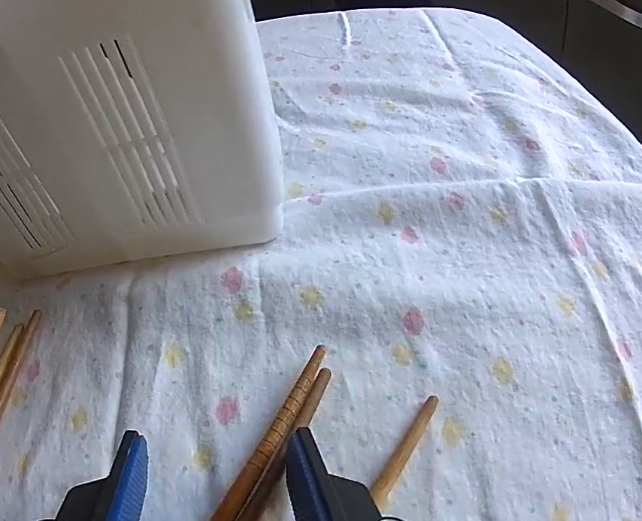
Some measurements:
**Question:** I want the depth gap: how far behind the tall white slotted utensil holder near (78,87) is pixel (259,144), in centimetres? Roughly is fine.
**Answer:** Roughly 3 centimetres.

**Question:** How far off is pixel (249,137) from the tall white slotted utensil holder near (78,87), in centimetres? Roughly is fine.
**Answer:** Roughly 6 centimetres.

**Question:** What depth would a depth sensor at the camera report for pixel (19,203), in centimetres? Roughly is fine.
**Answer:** Roughly 15 centimetres.

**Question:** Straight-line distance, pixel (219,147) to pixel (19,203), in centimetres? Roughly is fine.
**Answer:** Roughly 8 centimetres.

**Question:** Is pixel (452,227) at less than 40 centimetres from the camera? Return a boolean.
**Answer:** True

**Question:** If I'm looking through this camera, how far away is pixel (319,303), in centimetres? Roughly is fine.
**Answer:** Roughly 16 centimetres.

